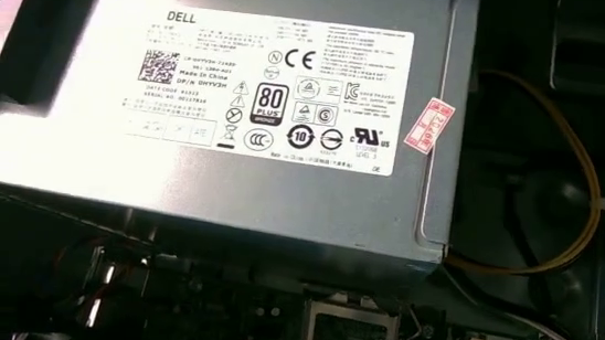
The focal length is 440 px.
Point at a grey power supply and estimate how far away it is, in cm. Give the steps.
Pixel: (244, 98)
Edge pixels: (54, 95), (461, 131)
Size in pixels = sqrt((461 - 54)**2 + (131 - 95)**2) = 409 px
Actual size ~ 11.3 cm
Depth = focal length * actual size / size in pixels = 440 * 11.3 / 409 = 12.2 cm
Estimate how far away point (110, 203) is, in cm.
11.4
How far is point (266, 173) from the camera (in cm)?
11.3
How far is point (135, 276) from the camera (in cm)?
22.3
